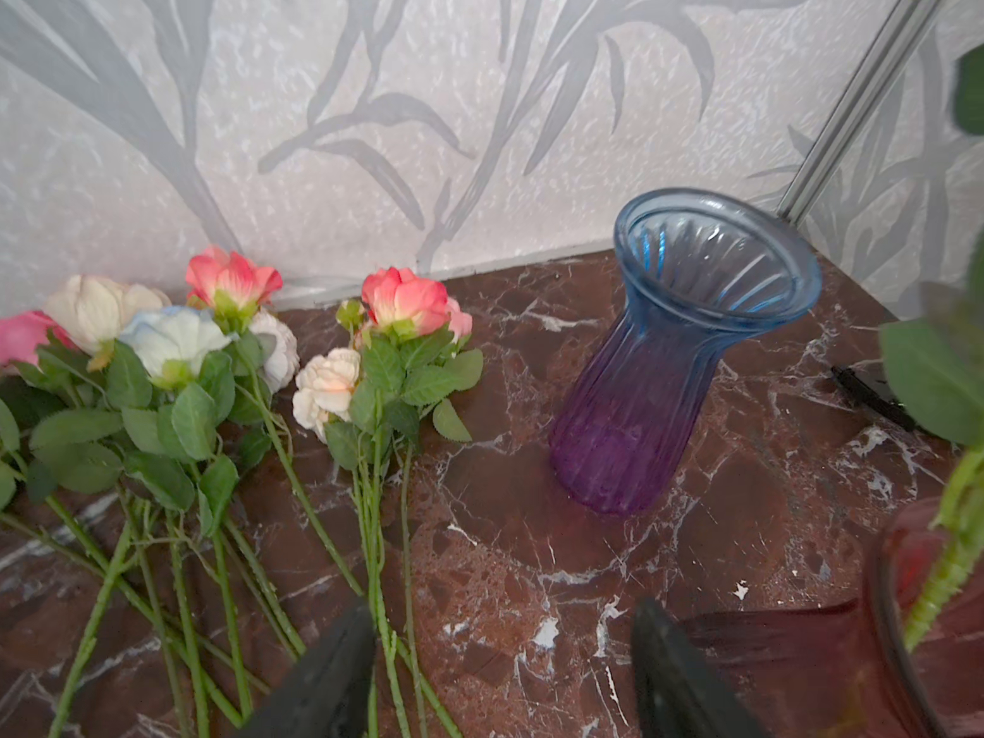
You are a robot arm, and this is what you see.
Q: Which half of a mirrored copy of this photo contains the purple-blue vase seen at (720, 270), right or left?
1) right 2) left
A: 2) left
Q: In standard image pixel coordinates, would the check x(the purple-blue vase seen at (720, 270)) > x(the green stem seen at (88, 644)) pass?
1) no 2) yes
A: 2) yes
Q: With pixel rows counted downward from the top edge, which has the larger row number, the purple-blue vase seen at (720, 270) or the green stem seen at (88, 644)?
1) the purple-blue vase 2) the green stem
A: 2) the green stem
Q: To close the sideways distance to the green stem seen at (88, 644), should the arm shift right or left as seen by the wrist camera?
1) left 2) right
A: 1) left
